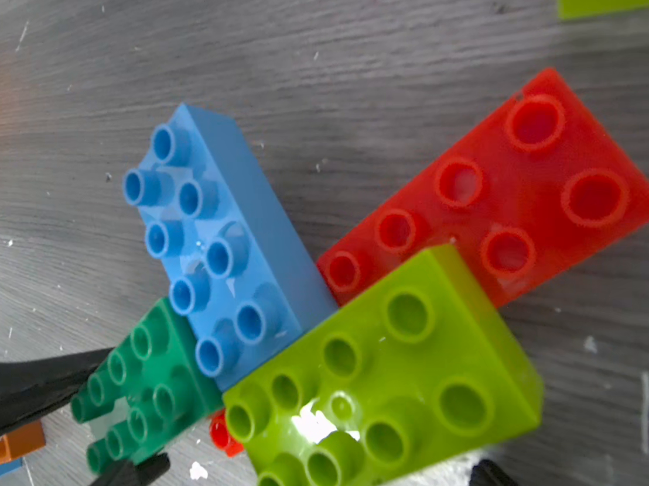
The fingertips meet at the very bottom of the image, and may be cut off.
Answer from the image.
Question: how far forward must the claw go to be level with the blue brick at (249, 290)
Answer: 1.6 cm

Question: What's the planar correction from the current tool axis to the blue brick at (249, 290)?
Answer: 1.5 cm left; 3.9 cm up

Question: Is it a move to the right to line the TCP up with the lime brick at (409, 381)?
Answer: yes

